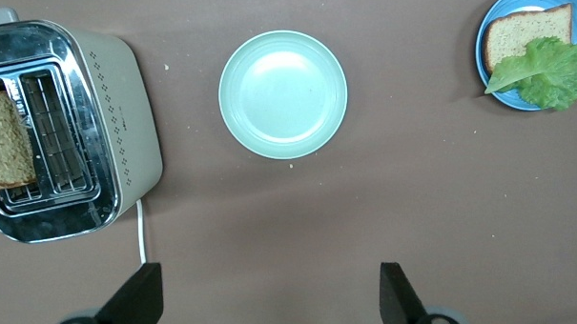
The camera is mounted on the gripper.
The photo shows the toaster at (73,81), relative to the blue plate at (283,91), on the left.
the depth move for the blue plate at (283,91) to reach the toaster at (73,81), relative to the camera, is closer
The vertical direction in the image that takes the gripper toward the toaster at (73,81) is up.
